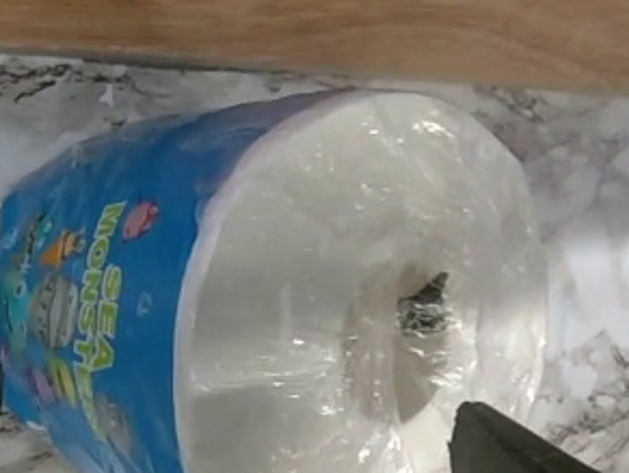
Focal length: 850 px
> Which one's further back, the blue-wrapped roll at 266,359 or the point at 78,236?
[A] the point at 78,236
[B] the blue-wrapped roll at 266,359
A
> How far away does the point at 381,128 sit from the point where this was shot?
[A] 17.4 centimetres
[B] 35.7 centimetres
A
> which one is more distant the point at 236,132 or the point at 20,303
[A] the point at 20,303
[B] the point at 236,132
A
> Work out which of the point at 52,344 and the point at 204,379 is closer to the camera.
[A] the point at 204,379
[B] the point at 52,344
A
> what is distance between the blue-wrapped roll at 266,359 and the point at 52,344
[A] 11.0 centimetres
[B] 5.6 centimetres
B
